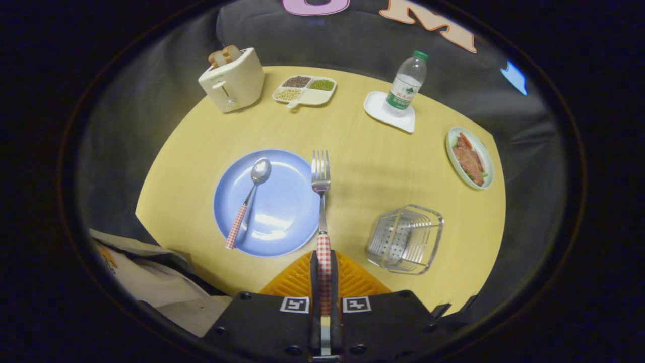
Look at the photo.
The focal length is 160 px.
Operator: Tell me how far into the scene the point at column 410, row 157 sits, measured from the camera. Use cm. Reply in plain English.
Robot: Measured from the camera, the point at column 410, row 157 is 32.0cm away.
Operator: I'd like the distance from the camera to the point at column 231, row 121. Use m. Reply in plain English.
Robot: The point at column 231, row 121 appears at a camera distance of 0.360m.
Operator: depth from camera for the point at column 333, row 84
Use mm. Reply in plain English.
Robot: In camera coordinates, the point at column 333, row 84 has a depth of 376mm.
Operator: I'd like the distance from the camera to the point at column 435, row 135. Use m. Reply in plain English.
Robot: The point at column 435, row 135 is at a depth of 0.337m.
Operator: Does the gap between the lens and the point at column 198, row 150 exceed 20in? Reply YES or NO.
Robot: NO
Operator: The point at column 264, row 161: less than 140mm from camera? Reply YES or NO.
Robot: NO
